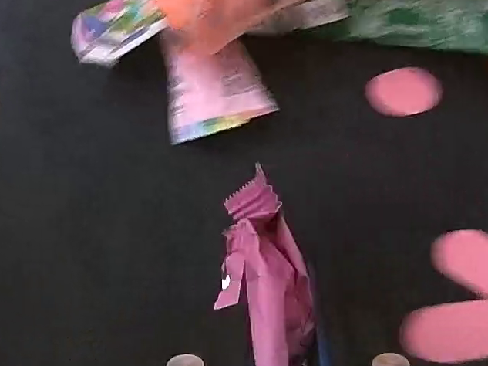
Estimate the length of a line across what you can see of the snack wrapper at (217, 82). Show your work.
True size ≈ 3.9 cm
Opposite edges: (169, 88), (260, 78)
Apparent size = √((260 − 169)² + (88 − 78)²) = 92 px
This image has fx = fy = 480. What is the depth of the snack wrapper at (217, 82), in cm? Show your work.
Depth = focal length × true size ÷ apparent size = 480 × 3.9 ÷ 92 = 20.3 cm
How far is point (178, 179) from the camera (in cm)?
18.2
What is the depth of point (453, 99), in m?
0.192
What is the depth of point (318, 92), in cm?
20.2
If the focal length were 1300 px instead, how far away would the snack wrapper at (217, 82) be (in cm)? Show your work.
Depth = focal length × true size ÷ apparent size = 1300 × 3.9 ÷ 92 = 55.1 cm
